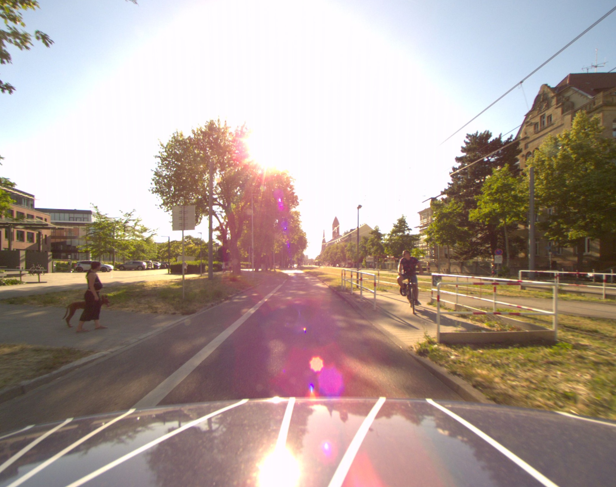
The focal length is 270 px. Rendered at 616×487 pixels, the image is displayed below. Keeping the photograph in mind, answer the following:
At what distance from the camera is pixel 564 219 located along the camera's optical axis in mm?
26161

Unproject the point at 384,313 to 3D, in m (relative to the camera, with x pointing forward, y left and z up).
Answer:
(8.29, -2.34, -2.19)

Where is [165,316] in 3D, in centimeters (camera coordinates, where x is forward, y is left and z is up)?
(818, 463, -238)

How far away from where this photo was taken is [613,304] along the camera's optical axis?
9.80m

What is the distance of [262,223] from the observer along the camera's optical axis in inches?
1367

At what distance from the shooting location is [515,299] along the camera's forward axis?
1117 centimetres

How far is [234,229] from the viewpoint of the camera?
31.4m

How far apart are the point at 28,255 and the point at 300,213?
49.1 meters

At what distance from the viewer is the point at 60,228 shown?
28.7 metres

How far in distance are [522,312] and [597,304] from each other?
3878 millimetres

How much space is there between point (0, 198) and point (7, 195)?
1.17ft

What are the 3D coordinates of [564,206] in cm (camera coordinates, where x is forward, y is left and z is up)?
(2638, -2345, 329)

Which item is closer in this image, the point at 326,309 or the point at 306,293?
the point at 326,309

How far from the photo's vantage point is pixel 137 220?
5209 cm

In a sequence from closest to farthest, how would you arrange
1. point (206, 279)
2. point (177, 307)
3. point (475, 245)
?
1. point (177, 307)
2. point (206, 279)
3. point (475, 245)

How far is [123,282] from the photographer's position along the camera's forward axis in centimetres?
1797

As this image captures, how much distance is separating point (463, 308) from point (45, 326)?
12246 mm

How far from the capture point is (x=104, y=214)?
3952 cm

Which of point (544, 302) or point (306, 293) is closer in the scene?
point (544, 302)

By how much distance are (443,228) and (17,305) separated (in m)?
37.8

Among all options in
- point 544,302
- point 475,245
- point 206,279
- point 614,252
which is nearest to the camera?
point 544,302

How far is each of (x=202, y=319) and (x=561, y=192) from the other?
2979 cm

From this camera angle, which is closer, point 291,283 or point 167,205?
point 291,283
